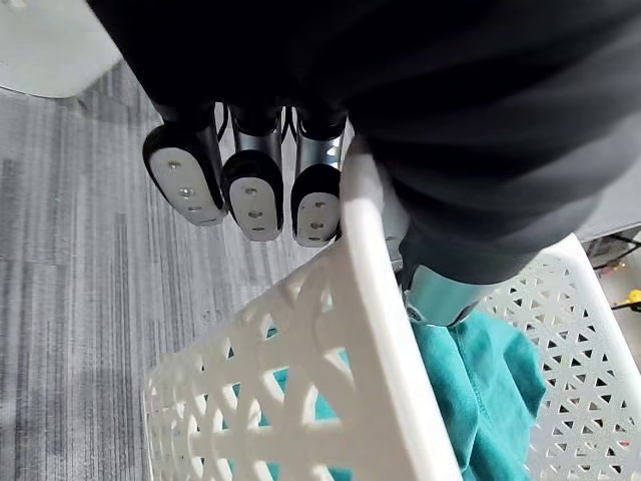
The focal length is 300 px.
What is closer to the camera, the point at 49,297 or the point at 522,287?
the point at 522,287

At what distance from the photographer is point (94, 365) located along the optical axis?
0.477 meters

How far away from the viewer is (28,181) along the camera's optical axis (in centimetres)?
48.7

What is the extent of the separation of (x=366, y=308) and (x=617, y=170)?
0.051m

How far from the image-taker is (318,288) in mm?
74

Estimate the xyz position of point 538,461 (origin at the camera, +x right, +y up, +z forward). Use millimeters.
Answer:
(150, -150, 214)

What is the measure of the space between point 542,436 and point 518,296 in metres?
0.098

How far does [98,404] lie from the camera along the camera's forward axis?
466 millimetres

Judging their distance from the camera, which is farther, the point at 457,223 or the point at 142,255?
the point at 142,255

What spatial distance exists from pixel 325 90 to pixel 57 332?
23.10 inches

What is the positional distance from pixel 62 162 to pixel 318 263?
0.670m

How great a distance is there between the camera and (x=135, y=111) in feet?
2.216

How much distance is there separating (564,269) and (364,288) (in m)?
0.202

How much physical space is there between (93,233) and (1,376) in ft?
0.790

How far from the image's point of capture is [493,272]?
7.7 centimetres

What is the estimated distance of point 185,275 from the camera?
2.089 feet

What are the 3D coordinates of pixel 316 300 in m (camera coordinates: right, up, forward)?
(-0.003, -0.012, 0.074)

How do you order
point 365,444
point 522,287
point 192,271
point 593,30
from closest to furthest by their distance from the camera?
point 593,30 → point 365,444 → point 522,287 → point 192,271

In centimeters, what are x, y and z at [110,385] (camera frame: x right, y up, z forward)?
(-34.5, -21.4, 48.4)

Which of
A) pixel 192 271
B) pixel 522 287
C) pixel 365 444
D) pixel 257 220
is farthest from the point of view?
pixel 192 271

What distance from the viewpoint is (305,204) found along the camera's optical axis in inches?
3.92

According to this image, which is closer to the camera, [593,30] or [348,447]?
[593,30]

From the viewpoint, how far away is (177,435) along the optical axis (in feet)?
0.500
